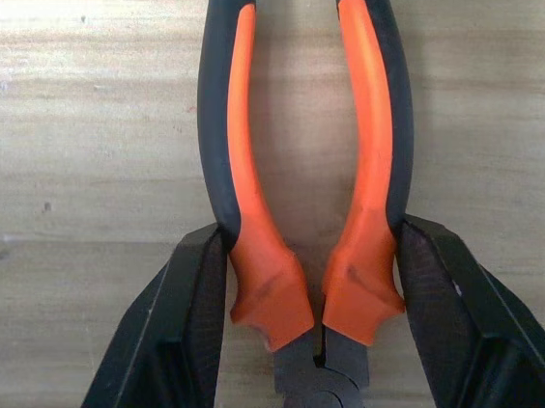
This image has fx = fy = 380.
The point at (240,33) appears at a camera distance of 8.8 centimetres.
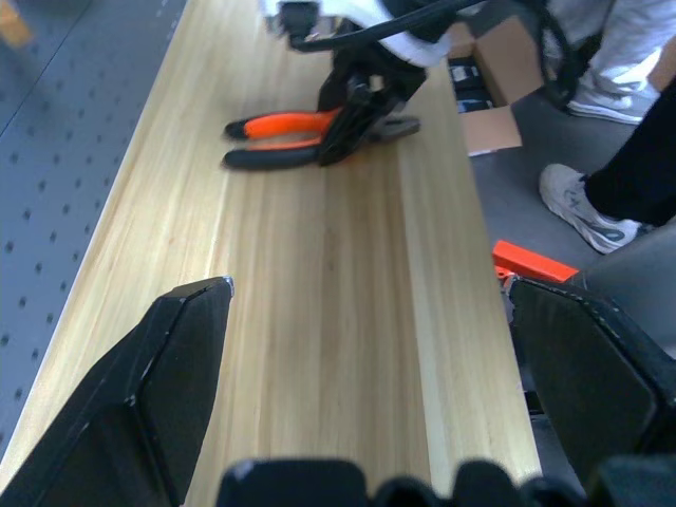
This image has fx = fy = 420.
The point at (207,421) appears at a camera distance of 8.4 centimetres.
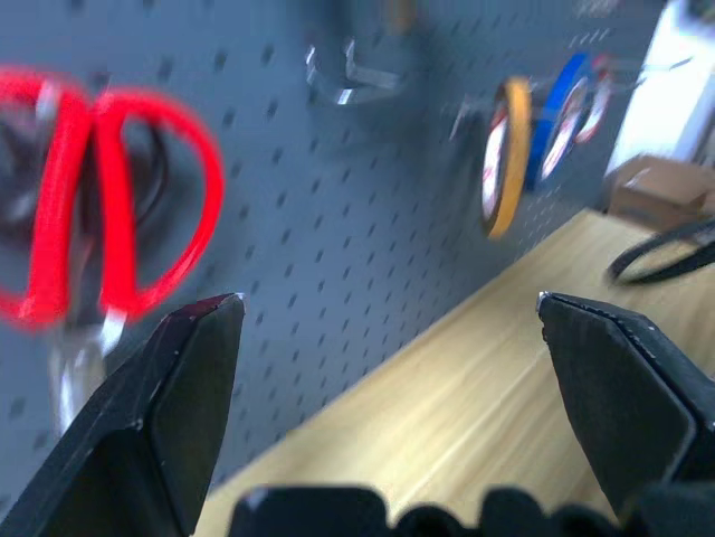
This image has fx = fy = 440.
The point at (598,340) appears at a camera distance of 8.2 centimetres.
